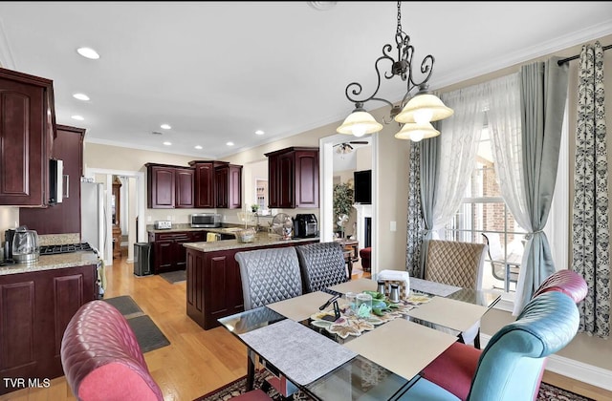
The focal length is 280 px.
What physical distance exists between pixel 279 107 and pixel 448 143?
2091mm

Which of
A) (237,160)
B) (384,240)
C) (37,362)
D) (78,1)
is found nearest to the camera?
(78,1)

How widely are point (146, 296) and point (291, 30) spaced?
13.7 feet

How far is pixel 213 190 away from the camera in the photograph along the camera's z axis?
21.1 ft

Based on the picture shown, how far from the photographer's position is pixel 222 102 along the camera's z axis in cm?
348

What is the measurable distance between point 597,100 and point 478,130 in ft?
2.58

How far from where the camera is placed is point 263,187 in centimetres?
711

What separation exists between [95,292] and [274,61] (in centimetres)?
254

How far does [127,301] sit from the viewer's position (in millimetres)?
4004

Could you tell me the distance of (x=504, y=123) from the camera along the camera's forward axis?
244 centimetres

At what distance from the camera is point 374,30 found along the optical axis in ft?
6.59

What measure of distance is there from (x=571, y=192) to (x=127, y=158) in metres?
6.91

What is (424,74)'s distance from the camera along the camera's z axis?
9.00 ft

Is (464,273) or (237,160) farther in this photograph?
(237,160)

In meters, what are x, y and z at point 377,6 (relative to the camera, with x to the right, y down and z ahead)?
(0.43, -1.19, 1.70)

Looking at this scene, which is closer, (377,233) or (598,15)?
(598,15)

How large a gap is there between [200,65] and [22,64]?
1581 mm

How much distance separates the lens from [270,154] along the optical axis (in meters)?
4.70

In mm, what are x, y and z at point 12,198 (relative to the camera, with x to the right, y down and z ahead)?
(-2124, -17, 2014)

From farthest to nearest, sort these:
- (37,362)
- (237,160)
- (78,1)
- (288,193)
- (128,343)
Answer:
1. (237,160)
2. (288,193)
3. (37,362)
4. (78,1)
5. (128,343)

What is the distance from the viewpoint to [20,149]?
2.03m

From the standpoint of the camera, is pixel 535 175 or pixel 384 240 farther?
pixel 384 240

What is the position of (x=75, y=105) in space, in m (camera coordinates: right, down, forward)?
(-2.97, -1.22, 3.57)
